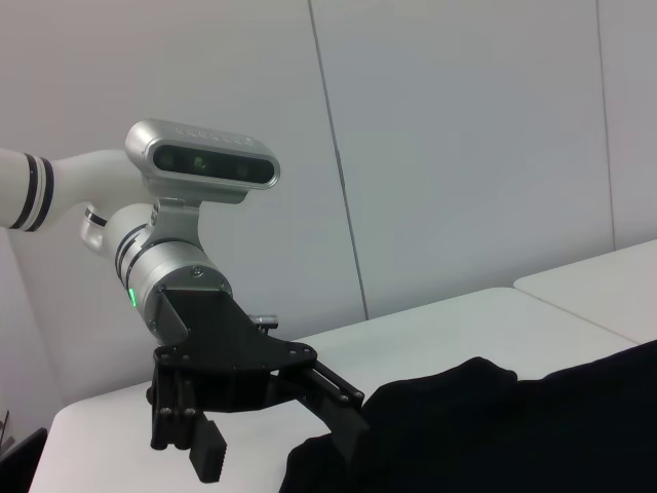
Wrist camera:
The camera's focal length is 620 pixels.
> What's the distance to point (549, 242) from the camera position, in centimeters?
Around 91.1 cm
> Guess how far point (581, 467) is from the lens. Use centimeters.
Around 43.6 cm
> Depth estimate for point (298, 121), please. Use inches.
Around 31.1 in
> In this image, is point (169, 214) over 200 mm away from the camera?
Yes
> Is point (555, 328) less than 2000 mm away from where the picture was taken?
Yes
